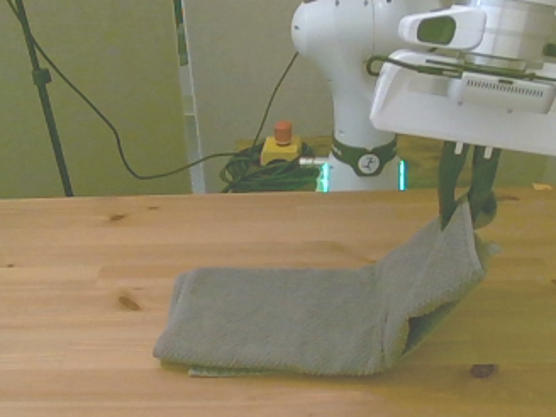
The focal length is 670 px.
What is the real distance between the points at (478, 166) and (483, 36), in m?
0.123
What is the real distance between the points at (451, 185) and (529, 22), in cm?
15.7
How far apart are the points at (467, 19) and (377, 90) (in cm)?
9.5
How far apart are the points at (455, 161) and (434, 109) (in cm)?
5.6
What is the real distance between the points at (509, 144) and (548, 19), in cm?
11.1
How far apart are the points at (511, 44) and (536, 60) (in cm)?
3.0
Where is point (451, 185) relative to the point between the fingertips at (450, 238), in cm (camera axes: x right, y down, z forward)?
-0.7, -5.0, -2.9
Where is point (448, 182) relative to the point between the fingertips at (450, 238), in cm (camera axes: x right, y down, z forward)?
-1.0, -5.3, -3.0
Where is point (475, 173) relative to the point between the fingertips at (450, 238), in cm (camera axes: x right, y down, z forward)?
1.4, -6.0, -3.5
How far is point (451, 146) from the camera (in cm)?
62.0
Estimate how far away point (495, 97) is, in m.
0.596
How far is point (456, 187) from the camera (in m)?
0.632
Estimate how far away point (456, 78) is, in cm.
59.1
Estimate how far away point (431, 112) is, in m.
0.604
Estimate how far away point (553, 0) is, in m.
0.551
